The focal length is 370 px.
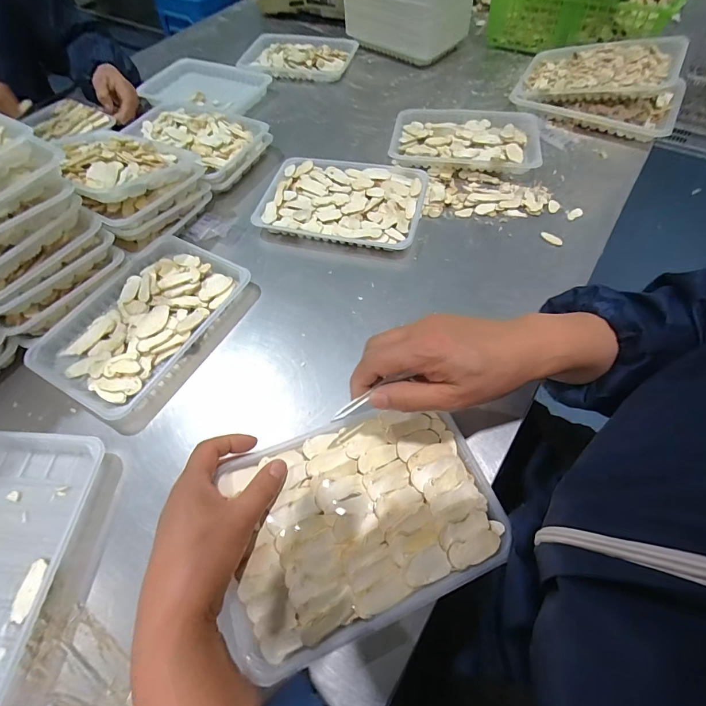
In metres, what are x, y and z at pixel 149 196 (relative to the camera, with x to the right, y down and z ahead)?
(-0.278, -0.212, 0.508)

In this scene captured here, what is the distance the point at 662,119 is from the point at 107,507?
971mm

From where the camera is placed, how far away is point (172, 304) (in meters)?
0.47

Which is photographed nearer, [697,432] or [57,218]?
[697,432]

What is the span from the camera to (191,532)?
24.9cm

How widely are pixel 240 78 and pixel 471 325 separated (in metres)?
0.82

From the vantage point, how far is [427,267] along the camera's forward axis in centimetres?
49.5

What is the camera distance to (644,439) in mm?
219

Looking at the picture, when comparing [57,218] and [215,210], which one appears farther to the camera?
[215,210]

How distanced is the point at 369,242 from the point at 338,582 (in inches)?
15.55

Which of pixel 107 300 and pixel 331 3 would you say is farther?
pixel 331 3

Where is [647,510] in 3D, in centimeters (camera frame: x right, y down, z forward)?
(14.5, 7.8, 18.2)

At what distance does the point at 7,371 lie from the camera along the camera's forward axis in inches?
17.85

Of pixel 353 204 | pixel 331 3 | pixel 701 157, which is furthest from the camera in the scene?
pixel 701 157

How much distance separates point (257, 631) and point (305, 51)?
1.03 m

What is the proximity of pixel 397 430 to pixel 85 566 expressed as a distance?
310mm

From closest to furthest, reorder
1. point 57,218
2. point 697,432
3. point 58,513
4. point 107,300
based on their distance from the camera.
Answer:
point 697,432 → point 58,513 → point 57,218 → point 107,300

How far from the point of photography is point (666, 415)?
8.61 inches

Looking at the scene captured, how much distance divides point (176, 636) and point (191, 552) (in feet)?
0.14

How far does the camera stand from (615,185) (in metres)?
0.56

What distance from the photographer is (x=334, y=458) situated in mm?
338

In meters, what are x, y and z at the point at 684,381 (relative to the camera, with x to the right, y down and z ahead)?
(0.202, 0.017, 0.224)

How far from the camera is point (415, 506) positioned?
0.32 metres
